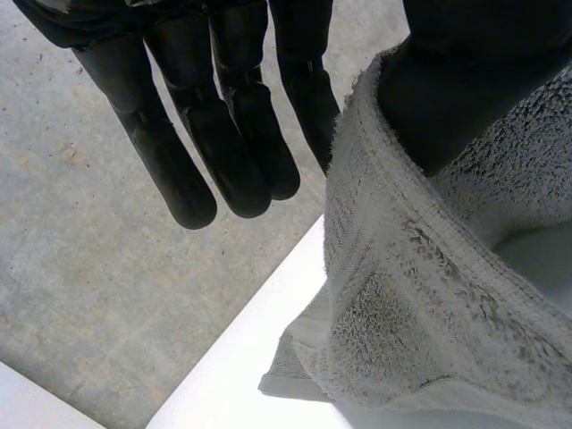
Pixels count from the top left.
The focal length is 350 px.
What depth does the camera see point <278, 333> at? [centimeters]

47.1 cm.

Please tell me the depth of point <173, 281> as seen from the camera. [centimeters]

64.0 cm.

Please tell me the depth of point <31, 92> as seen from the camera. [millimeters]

570 mm.

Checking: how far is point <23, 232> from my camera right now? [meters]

0.571 m.

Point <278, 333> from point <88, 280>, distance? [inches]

14.1 in.

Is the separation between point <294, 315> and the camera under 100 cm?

Yes.

